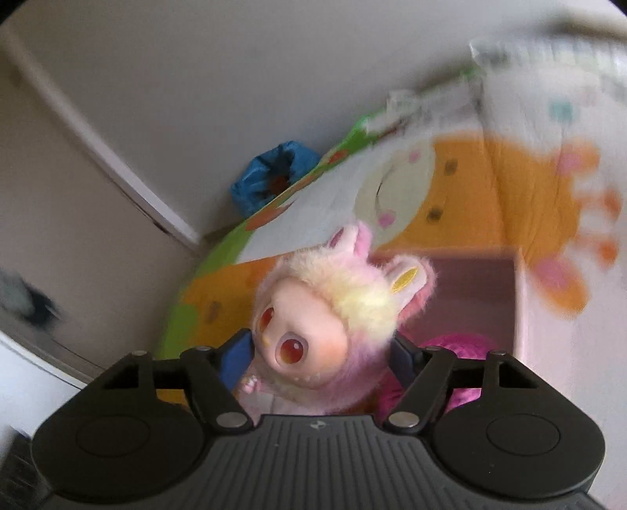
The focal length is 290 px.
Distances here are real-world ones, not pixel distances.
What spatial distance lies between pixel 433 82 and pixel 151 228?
1427 mm

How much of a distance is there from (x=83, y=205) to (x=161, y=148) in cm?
46.6

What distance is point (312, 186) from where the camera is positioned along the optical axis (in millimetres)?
429

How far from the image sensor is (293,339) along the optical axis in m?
0.121

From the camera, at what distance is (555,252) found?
0.187m

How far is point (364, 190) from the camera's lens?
339mm

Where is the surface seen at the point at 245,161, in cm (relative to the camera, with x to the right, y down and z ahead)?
(-29.7, -42.6, 112.3)

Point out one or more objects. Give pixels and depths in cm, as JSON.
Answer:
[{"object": "fluffy pink-and-yellow doll", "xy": [333, 309], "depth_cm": 12.0}]

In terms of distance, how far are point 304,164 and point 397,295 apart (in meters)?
0.841

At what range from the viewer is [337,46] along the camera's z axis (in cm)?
70.6

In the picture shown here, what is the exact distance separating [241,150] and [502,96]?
3.243 ft

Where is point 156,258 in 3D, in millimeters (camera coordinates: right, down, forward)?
(-838, -37, 1353)

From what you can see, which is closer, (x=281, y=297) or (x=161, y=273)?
(x=281, y=297)

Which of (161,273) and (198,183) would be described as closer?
(198,183)

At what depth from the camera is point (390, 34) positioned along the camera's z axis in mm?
644

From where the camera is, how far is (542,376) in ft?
0.498

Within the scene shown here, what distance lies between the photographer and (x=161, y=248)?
1382mm

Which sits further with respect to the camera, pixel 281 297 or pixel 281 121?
pixel 281 121
